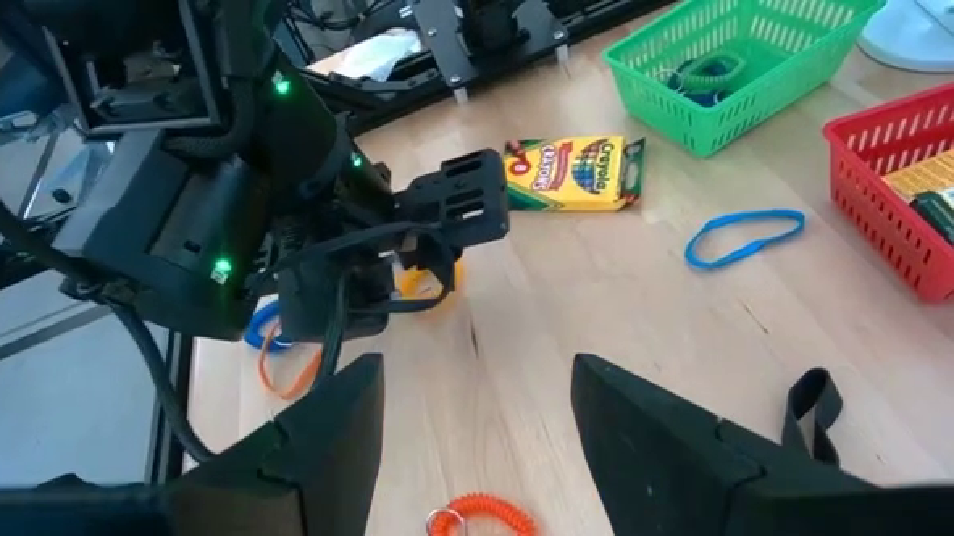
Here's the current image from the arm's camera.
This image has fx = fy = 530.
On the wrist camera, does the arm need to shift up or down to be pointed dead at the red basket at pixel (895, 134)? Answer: Should be up.
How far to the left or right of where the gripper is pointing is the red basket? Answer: Something like 26.5 centimeters right.
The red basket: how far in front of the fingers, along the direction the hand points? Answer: 22.9 centimeters from the fingertips.
